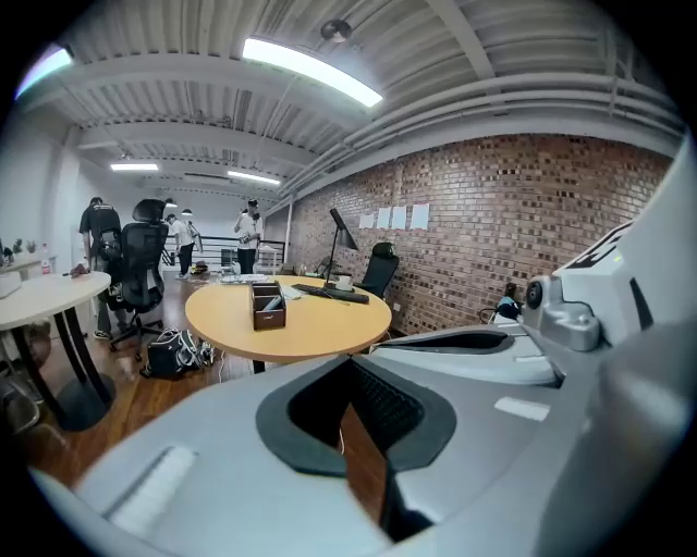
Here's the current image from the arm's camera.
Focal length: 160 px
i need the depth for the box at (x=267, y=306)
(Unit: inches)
19.7 in
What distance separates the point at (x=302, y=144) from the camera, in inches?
108.6 in
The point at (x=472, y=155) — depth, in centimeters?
123.9 cm
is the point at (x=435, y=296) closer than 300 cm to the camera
yep
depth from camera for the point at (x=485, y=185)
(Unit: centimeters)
119.6 cm
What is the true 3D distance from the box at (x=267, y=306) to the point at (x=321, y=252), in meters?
3.194 m
